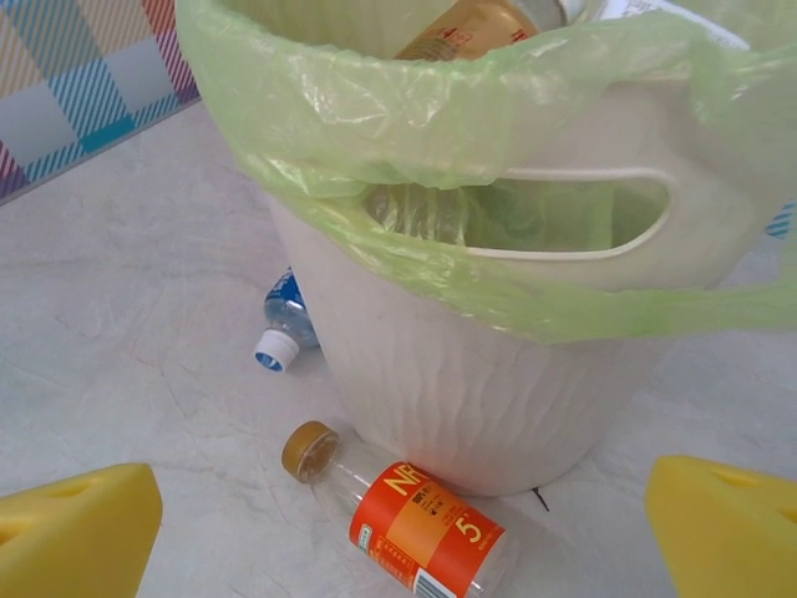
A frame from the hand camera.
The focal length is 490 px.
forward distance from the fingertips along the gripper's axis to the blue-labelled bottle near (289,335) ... 26.8 cm
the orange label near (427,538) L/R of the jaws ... right
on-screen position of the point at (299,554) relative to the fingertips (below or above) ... below
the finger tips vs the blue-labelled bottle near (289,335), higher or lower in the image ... lower
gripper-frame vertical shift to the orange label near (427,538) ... down by 16.2 cm
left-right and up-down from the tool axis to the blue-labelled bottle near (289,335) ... left by 8.5 cm, down by 12.4 cm
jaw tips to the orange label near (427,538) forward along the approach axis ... 11.4 cm
